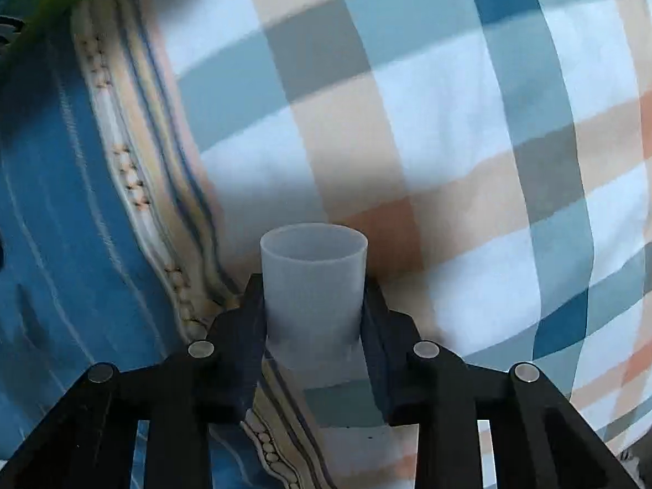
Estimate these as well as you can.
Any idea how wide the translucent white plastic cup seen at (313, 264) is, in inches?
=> 1.2 in.
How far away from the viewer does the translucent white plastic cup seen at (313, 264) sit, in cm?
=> 9.3 cm.
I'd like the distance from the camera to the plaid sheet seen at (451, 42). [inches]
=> 4.0 in.
